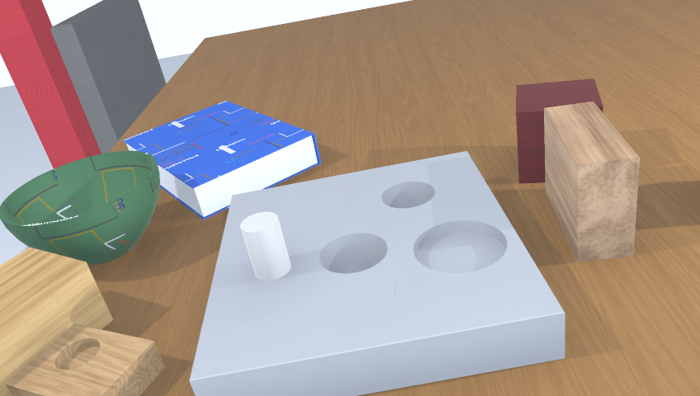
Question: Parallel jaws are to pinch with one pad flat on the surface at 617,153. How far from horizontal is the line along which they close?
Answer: About 90 deg.

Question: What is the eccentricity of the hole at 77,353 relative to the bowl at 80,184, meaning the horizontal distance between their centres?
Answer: About 15.1 centimeters.

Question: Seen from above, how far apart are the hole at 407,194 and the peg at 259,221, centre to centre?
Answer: About 10.7 centimeters.

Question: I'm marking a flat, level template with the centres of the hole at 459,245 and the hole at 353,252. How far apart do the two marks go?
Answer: About 6.1 centimeters.

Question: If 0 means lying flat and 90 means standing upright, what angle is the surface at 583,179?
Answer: About 90 deg.

